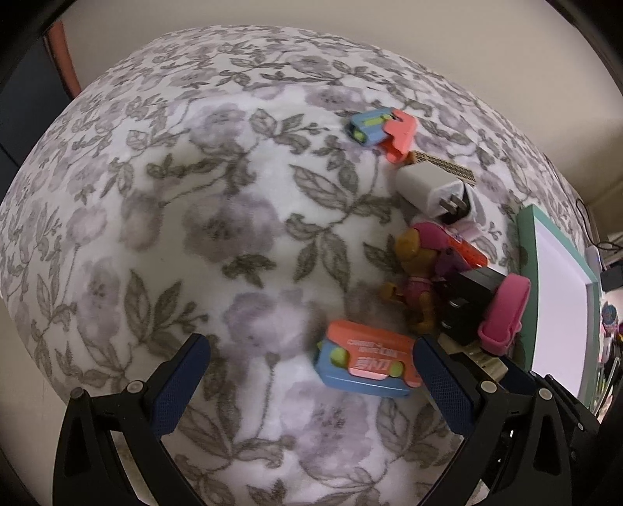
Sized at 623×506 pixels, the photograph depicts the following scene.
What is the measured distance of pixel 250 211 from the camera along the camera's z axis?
16.9 cm

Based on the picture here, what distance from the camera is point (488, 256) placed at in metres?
0.187

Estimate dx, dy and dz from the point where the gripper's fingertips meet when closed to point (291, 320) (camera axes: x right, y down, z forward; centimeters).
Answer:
(-1.2, -0.1, 2.0)

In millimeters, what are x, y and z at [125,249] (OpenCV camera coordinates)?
(-148, -14, 148)

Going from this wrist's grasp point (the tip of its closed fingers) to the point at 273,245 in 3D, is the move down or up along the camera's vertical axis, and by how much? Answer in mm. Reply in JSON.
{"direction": "up", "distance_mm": 50}

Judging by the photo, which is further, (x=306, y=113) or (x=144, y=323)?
(x=306, y=113)

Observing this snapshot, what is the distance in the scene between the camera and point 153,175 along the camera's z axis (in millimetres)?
170

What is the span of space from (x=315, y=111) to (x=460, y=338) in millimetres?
241

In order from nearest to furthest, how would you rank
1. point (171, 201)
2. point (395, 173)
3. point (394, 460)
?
point (394, 460) → point (171, 201) → point (395, 173)

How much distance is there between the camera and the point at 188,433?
116mm

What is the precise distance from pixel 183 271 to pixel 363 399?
5.90 inches

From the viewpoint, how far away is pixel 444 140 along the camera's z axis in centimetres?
22.6

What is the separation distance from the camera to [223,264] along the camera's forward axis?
0.156 meters

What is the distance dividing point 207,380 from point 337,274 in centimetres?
11.3

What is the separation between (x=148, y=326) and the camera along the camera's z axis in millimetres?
136

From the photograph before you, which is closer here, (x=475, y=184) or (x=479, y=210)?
(x=479, y=210)

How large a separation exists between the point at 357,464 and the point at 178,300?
170 mm

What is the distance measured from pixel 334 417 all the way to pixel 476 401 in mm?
101

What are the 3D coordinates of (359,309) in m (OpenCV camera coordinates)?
(0.033, 0.028, 0.158)

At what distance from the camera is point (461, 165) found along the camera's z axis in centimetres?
21.8

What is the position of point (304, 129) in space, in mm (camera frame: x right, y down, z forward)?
(-6, -131, 201)

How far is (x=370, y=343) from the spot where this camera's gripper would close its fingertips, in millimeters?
36

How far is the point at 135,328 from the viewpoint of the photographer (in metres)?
0.134

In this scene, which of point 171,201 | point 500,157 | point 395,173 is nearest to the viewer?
point 171,201

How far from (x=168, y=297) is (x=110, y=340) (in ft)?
0.214

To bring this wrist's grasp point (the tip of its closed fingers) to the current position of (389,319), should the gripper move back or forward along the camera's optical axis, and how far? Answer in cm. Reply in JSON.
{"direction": "forward", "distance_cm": 2.8}
